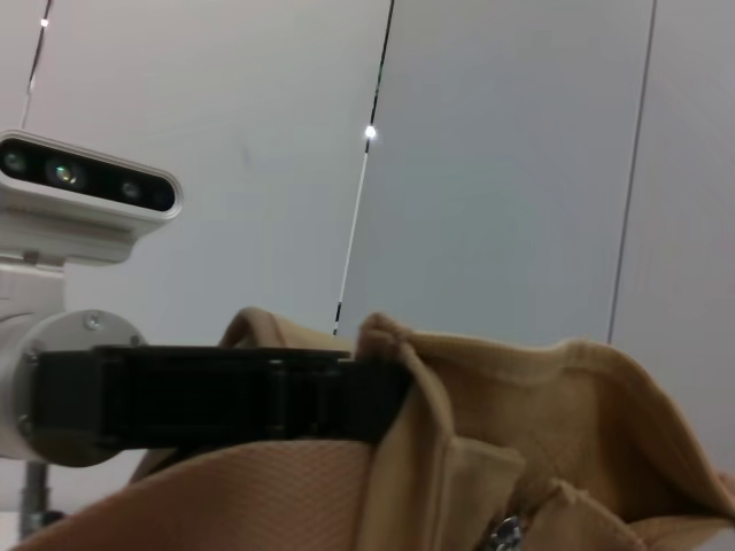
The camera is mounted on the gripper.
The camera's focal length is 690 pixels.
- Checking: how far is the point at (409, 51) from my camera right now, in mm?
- 907 millimetres
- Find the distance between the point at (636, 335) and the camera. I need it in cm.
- 58.5 centimetres
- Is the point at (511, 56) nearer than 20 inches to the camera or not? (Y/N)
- N
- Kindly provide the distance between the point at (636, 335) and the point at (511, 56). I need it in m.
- 0.347 metres
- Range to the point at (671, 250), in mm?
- 577 millimetres
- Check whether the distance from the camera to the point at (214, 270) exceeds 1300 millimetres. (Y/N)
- N
